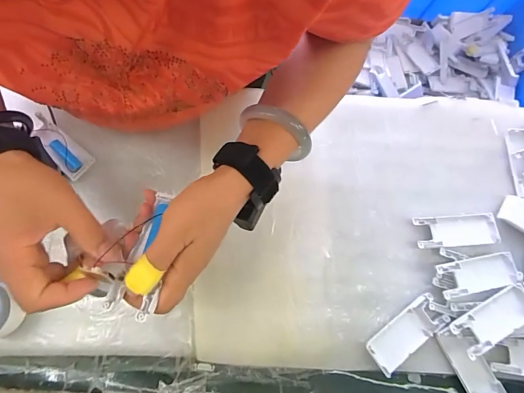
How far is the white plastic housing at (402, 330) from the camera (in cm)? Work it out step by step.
Endpoints: (382, 372), (446, 314)
True size ≈ 10.5 cm
Size in the image = √((446 − 382)² + (372 − 314)²) = 86 px
Focal length ≈ 340 px
Distance from the camera = focal length × true size ÷ size in the image = 340 × 10.5 ÷ 86 = 41.5 cm
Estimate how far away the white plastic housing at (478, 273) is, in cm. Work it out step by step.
Endpoints: (434, 284), (515, 266)
True size ≈ 10.4 cm
Size in the image = √((515 − 434)² + (284 − 266)²) = 83 px
Distance from the camera = focal length × true size ÷ size in the image = 340 × 10.4 ÷ 83 = 42.6 cm
